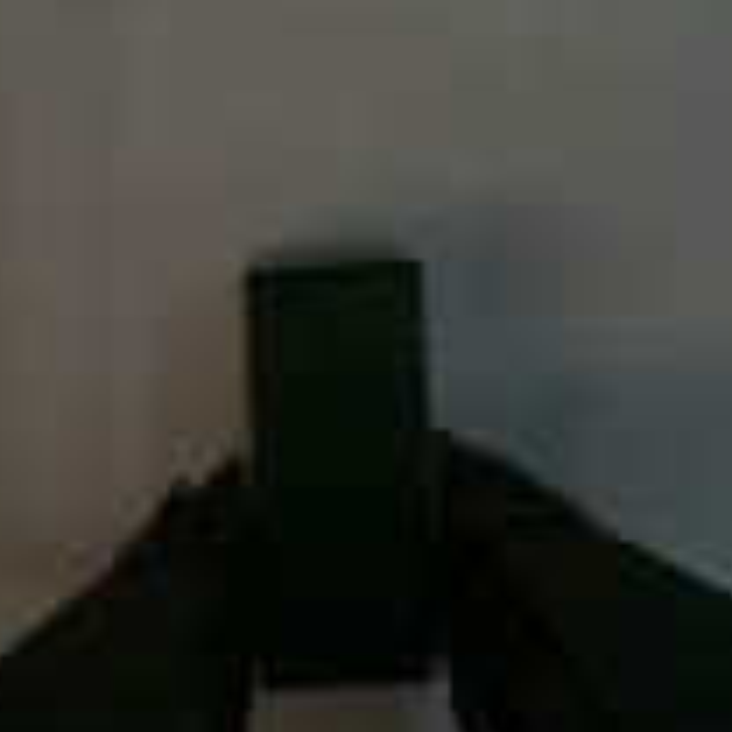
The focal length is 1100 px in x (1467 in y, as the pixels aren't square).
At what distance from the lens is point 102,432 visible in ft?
0.525

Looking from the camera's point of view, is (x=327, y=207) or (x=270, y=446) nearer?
(x=270, y=446)

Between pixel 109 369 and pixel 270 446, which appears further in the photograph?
pixel 109 369

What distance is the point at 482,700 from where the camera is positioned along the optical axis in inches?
4.80

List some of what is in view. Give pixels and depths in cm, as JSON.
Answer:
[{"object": "roll", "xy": [334, 425], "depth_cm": 12.4}]

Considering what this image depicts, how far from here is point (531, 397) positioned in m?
0.162

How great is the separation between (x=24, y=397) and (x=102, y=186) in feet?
0.085

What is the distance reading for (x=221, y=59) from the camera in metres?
0.156

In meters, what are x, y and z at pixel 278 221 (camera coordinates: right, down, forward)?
(-0.013, -0.015, 0.158)

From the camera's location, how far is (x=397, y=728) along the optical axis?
0.163 metres

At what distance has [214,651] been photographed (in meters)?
0.102

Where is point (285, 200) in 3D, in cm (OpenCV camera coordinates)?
(-1.2, -1.8, 15.8)

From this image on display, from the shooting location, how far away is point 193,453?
160 millimetres

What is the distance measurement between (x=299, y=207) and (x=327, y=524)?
45 millimetres

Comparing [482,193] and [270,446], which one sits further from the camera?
[482,193]

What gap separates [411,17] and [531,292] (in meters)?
0.034

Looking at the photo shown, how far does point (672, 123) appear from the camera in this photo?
159 millimetres

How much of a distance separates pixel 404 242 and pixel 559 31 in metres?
0.031
